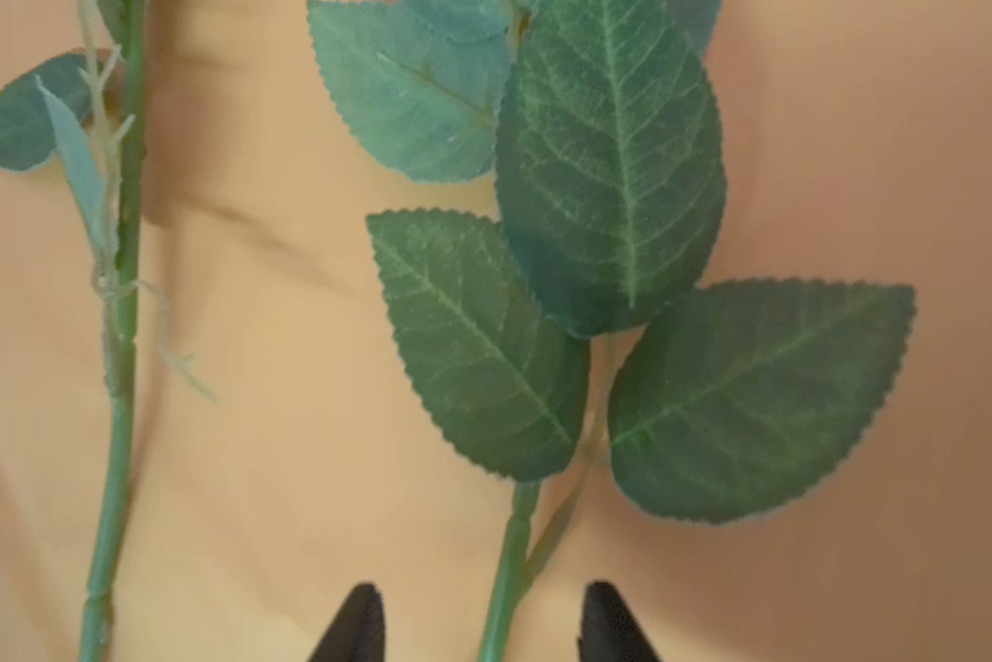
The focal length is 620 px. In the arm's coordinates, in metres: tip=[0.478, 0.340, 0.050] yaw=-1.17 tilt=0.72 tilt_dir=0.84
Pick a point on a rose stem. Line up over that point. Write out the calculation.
Rose stem: pixel (493, 650)
Going straight down, the gripper lands at: (527, 571)
Offset right in the picture ~ -0.007 m
Offset up in the picture ~ -0.014 m
Picture right, in the arm's axes = (cos(yaw), sin(yaw)) = (cos(-1.17), sin(-1.17)) = (0.390, -0.921)
Picture up, in the arm's axes = (-sin(yaw), cos(yaw)) = (0.921, 0.390)
Move = offset right * picture right + offset up * picture up = -0.007 * (0.390, -0.921) + (-0.014) * (0.921, 0.390) = (-0.016, 0.001) m
Target = tip + move = (0.478, 0.340) + (-0.016, 0.001) = (0.462, 0.341) m
Length of the move = sqrt((-0.016)**2 + 0.001**2) = 0.016 m
Lined up before the move (within 0.02 m)? 0.016 < 0.02, so yes
